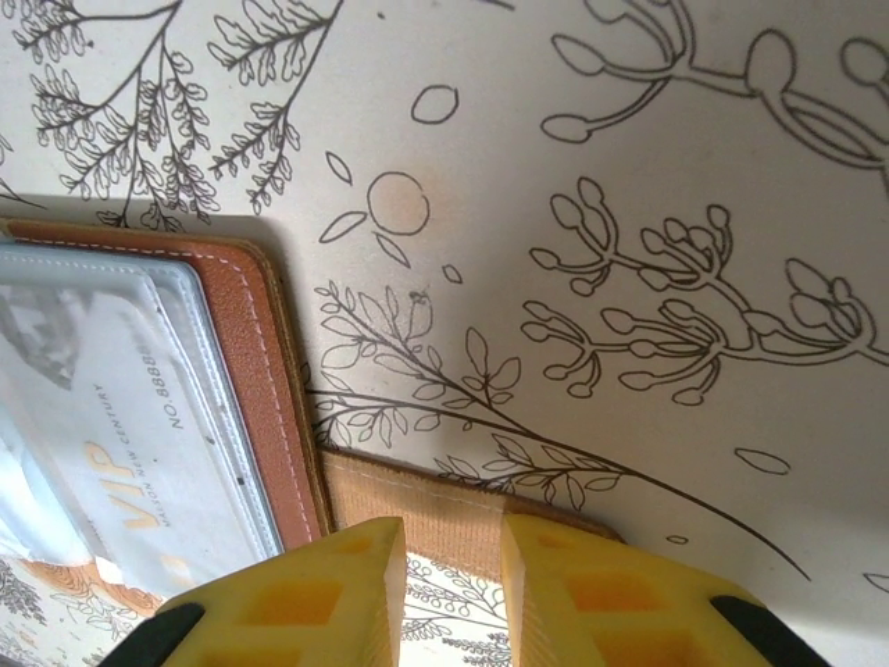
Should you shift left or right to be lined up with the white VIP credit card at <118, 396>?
left
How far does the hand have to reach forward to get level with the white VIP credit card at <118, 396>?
20 millimetres
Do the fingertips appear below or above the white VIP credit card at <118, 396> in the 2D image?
below
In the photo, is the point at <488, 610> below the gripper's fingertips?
yes
